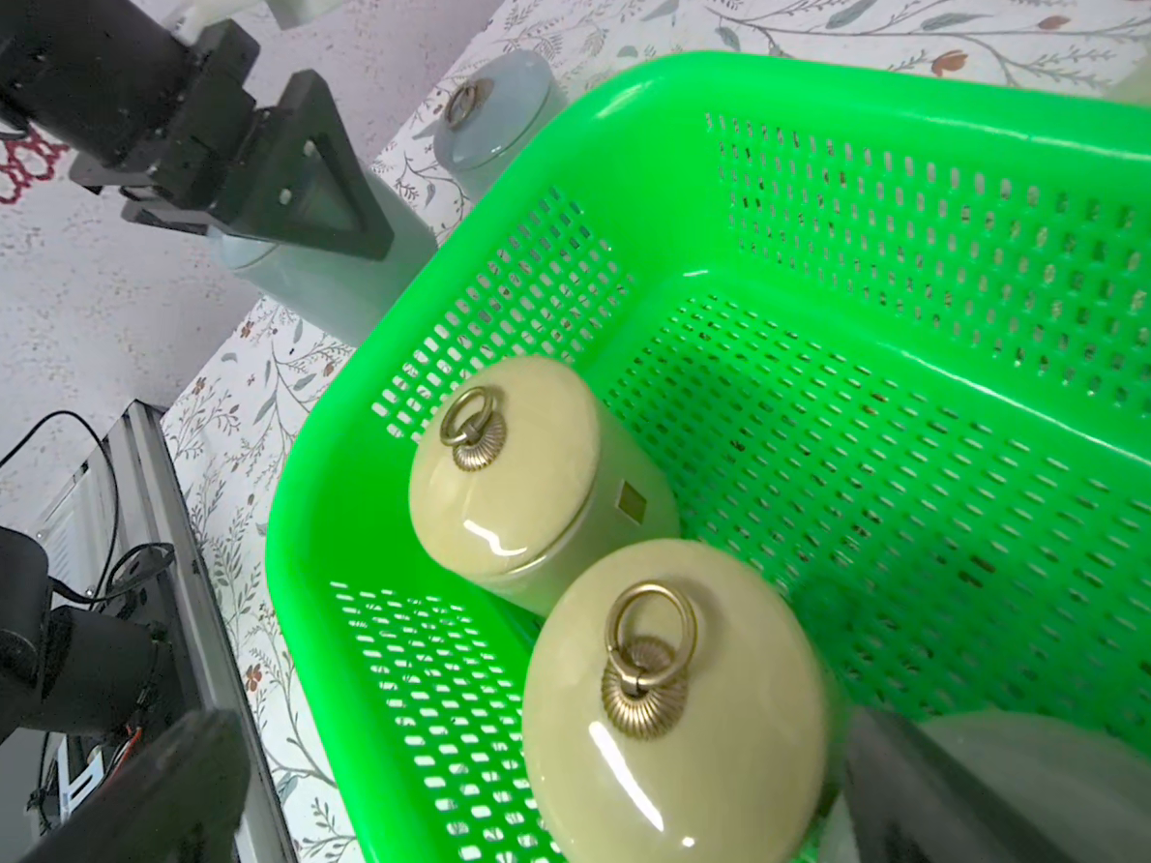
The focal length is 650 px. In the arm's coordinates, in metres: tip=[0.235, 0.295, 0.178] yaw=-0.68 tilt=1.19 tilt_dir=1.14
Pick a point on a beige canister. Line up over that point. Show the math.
Beige canister: at (668, 749)
Going straight down, the gripper lands at: (716, 810)
Gap right in the picture ≈ -0.008 m
Gap up in the picture ≈ 0.012 m
Picture right, in the arm's axes = (cos(yaw), sin(yaw)) = (cos(-0.68), sin(-0.68)) = (0.778, -0.629)
Picture up, in the arm's axes = (-sin(yaw), cos(yaw)) = (0.629, 0.778)
Move = gap right * picture right + gap up * picture up = -0.008 * (0.778, -0.629) + 0.012 * (0.629, 0.778) = (0.001, 0.014) m
Target = tip + move = (0.235, 0.295) + (0.001, 0.014) = (0.236, 0.309) m
Length of the move = sqrt(0.001^2 + 0.014^2) = 0.014 m
Lined up before the move (within 0.02 m)? 0.014 < 0.02, so yes
